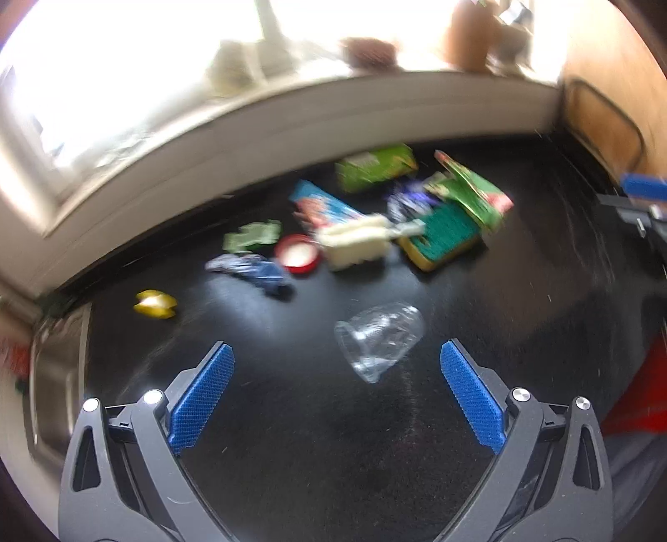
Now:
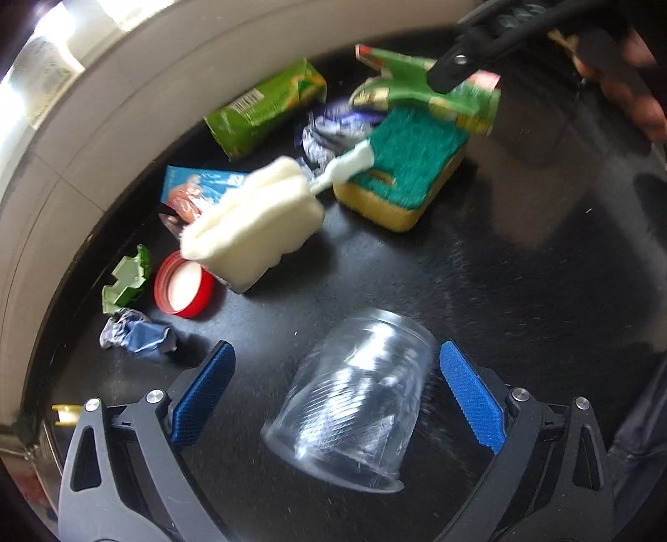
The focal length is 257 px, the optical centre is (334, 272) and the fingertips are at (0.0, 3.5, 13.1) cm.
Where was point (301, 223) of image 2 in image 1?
[378, 249]
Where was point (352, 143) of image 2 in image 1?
[418, 216]
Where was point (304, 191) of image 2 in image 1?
[385, 236]
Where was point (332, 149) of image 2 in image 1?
[406, 214]
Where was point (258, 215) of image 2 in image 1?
[361, 237]
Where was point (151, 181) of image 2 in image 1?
[287, 182]
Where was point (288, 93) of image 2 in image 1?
[391, 167]
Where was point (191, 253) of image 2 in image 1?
[324, 241]
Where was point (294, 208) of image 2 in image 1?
[378, 241]
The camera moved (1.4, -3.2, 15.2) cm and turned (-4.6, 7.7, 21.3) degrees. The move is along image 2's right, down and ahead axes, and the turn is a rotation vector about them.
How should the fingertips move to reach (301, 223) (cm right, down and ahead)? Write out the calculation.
In image 1: (378, 249)
Lens distortion: too large to triangulate
Depth ≈ 14.4 cm
Right of the camera = (x − centre x) × depth / focal length = (301 − 334) × 14.4 / 257 = -1.8 cm
Down from the camera = (y − centre y) × depth / focal length = (223 − 272) × 14.4 / 257 = -2.7 cm
Offset = (right, down, depth) − fingertips = (-1.8, -2.7, 14.4) − (0.0, 3.5, 13.1) = (-1.8, -6.2, 1.3) cm
Between the fingers? no
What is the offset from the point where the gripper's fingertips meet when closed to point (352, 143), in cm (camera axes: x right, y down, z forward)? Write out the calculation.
In image 1: (418, 216)
Lens distortion: too large to triangulate
Depth ≈ 16.9 cm
Right of the camera ≈ 1.3 cm
Down from the camera ≈ -9.3 cm
Offset = (right, down, depth) − fingertips = (1.3, -9.3, 16.9) − (0.0, 3.5, 13.1) = (1.3, -12.8, 3.8) cm
Between the fingers? no
